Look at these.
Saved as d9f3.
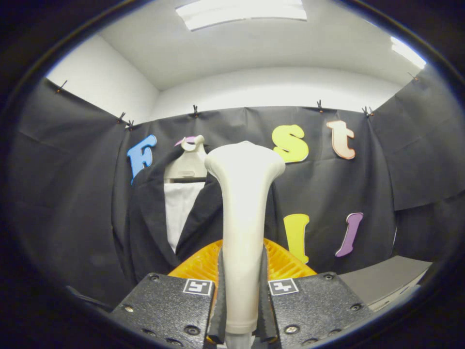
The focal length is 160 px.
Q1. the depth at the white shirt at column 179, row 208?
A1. Around 33.8 centimeters.

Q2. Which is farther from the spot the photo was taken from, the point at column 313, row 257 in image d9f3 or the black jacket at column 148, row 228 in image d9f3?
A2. The point at column 313, row 257 in image d9f3.

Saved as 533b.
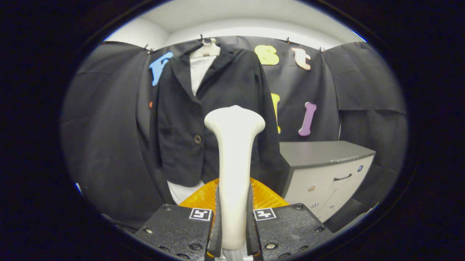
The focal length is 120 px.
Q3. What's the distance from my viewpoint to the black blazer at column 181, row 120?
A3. Around 35.7 centimeters.

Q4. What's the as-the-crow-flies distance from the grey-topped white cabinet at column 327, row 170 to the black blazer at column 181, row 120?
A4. Around 54.3 centimeters.

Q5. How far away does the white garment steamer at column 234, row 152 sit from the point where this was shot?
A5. Around 12.6 centimeters.

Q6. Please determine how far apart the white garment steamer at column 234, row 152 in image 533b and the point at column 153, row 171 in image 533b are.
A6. Around 108.9 centimeters.

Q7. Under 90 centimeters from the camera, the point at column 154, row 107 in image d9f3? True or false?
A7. False.

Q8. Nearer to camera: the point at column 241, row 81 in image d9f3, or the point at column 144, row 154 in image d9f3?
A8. The point at column 144, row 154 in image d9f3.

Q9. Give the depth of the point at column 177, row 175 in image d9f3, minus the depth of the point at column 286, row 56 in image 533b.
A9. -30.9 centimeters.

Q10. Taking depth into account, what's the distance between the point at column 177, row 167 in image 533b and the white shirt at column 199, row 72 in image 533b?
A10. Around 39.6 centimeters.

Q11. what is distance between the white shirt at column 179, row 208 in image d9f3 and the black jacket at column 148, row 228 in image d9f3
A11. Around 9.9 centimeters.

